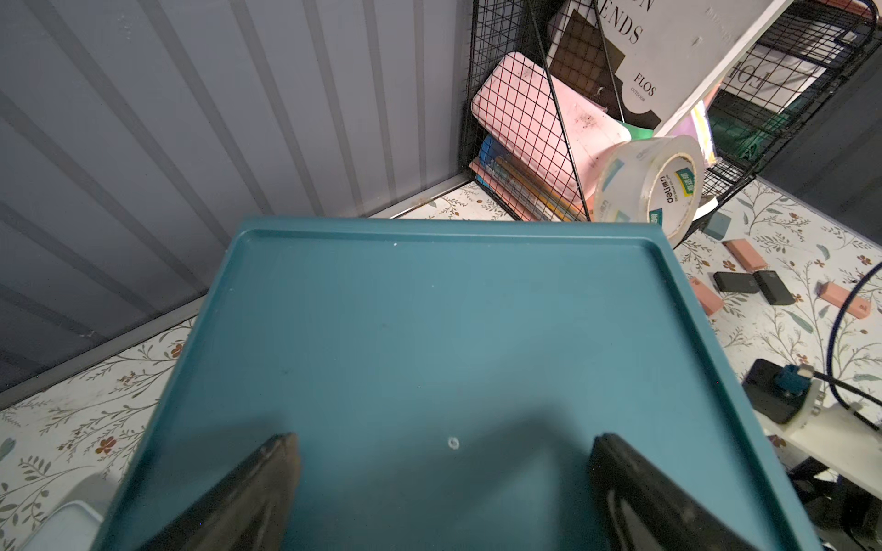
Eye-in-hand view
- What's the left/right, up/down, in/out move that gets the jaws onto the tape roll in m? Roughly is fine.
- 0.20 metres right, 0.03 metres up, 0.23 metres forward
